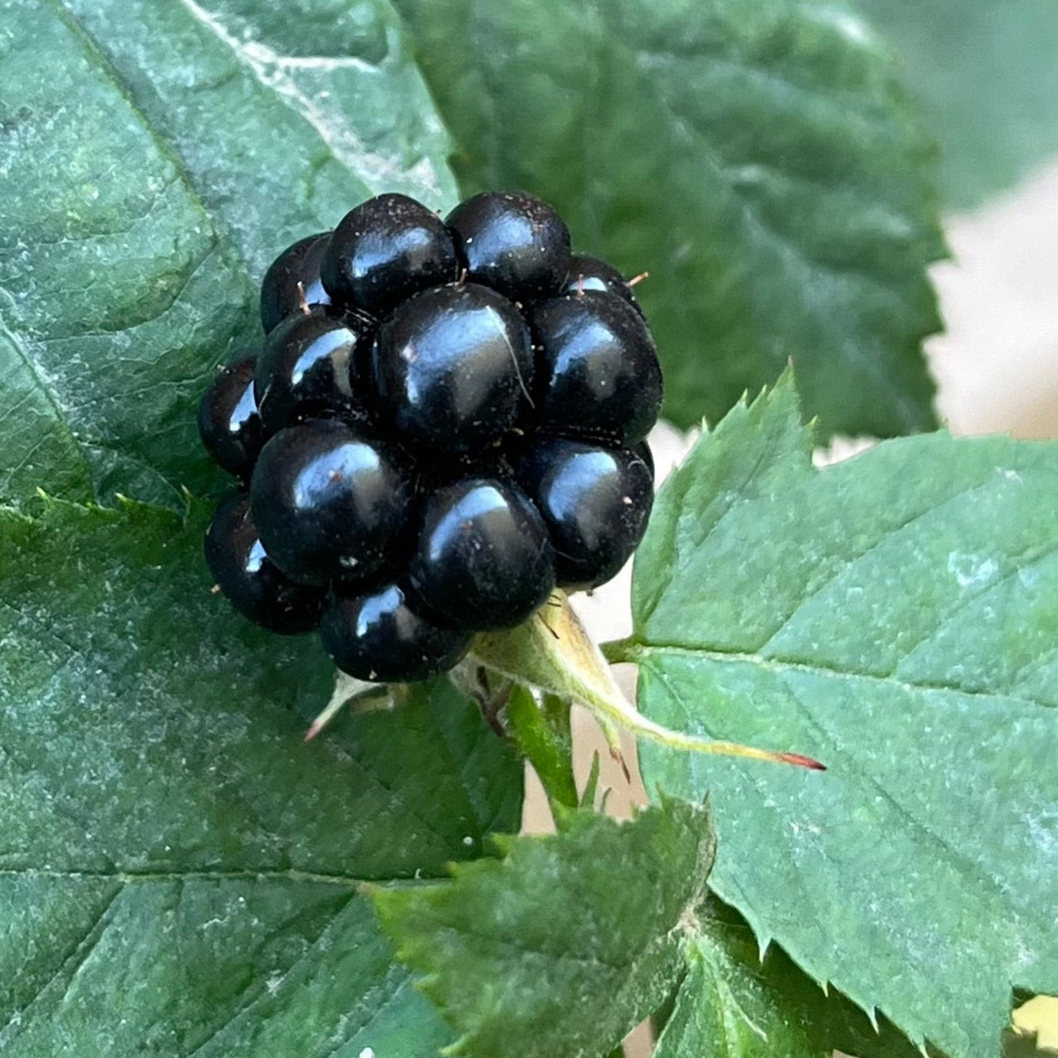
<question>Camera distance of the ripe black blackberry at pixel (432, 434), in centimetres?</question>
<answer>About 6.7 centimetres from the camera.</answer>
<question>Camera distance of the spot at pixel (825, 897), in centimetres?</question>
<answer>About 7.9 centimetres from the camera.</answer>
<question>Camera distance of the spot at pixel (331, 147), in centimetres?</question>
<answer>About 8.6 centimetres from the camera.</answer>
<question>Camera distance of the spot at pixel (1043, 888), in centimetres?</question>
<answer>About 8.0 centimetres from the camera.</answer>
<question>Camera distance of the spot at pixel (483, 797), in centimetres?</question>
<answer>About 8.4 centimetres from the camera.</answer>
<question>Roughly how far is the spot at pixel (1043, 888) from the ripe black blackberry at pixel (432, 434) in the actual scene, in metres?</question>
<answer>About 0.034 metres apart.</answer>
